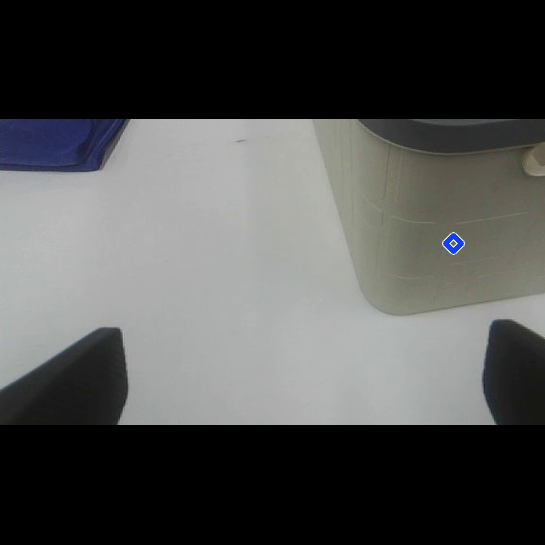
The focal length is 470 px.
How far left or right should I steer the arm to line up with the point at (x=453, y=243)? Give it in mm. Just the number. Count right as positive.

104

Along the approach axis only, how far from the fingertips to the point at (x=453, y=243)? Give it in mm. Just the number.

188

